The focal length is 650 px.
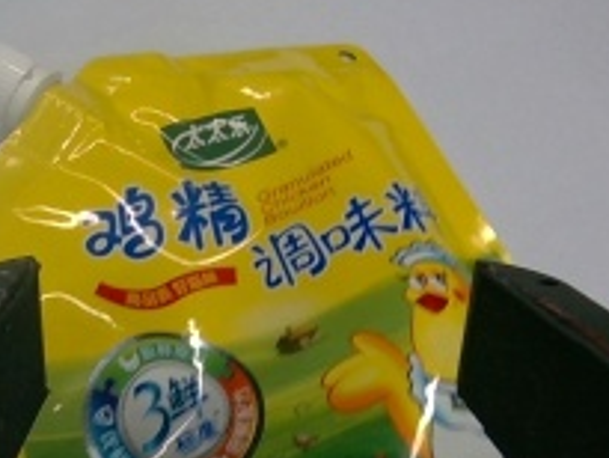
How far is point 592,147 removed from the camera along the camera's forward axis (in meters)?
0.252

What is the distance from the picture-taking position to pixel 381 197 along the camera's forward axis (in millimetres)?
186

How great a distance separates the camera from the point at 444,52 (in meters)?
0.263

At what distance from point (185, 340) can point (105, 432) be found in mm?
30

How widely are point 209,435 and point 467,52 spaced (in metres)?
0.188

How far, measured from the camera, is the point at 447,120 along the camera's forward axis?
0.800 feet

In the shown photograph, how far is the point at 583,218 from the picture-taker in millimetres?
233

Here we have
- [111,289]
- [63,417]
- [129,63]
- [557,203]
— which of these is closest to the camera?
[63,417]

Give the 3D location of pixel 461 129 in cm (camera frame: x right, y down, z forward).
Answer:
(5.4, -3.5, 24.3)

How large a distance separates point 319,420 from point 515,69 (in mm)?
177

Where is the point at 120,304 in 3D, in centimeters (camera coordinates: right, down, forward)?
(-4.6, 1.9, 15.4)

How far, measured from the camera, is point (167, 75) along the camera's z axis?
0.683 ft

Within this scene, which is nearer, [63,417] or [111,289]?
[63,417]

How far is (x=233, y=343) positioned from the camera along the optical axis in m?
0.159

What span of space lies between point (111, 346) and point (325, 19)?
0.541 feet

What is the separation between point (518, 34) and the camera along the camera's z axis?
278mm

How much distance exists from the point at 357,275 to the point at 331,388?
0.034 meters

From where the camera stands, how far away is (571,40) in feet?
0.930

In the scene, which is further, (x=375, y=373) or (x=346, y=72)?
(x=346, y=72)

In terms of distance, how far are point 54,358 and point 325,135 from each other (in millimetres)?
106

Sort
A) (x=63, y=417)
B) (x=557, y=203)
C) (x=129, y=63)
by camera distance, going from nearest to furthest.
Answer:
(x=63, y=417), (x=129, y=63), (x=557, y=203)

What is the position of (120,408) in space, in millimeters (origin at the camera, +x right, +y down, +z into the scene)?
(-42, 41, 140)

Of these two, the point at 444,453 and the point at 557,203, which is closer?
the point at 444,453
